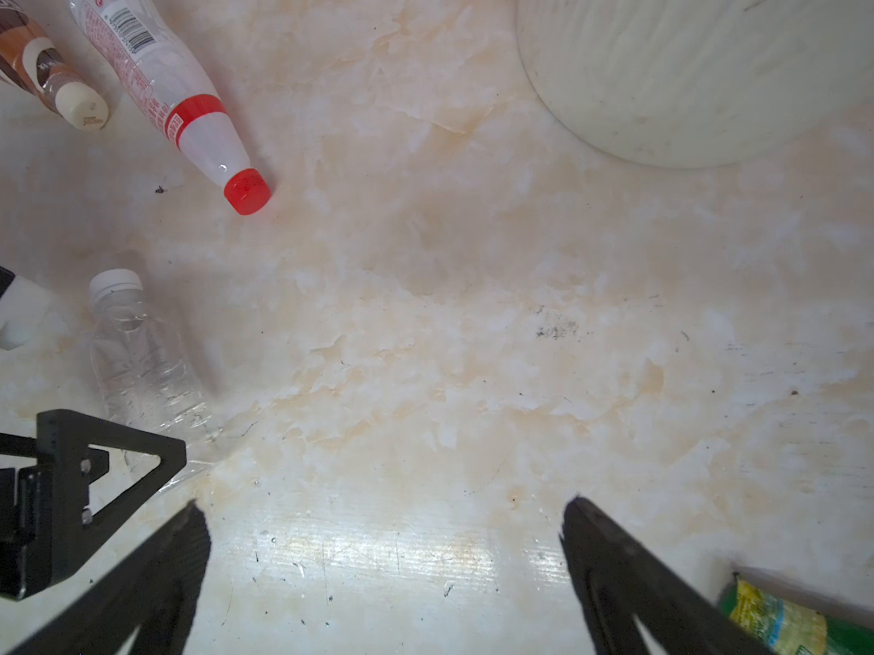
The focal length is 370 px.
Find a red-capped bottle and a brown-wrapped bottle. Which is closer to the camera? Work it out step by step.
Red-capped bottle: pixel (176, 96), depth ≈ 25.9 cm
Brown-wrapped bottle: pixel (18, 61), depth ≈ 29.1 cm
Comparison: 25.9 < 29.1
Closer to the camera: red-capped bottle
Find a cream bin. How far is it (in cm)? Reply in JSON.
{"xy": [698, 85], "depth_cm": 17.4}
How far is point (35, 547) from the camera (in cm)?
15.1
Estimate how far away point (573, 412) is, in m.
0.24
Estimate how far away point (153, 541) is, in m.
0.08
